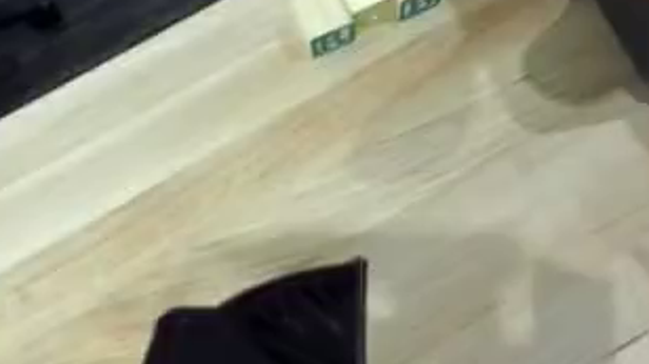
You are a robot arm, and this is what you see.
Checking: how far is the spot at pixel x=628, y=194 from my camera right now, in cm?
46.3 centimetres.
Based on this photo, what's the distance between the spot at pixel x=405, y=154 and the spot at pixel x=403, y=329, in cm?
10.8 centimetres.
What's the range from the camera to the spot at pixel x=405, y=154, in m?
0.477 metres.
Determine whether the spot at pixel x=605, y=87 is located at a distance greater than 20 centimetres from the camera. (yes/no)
Yes.
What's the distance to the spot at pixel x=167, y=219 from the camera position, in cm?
47.4 centimetres.
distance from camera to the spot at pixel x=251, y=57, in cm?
49.7 centimetres.
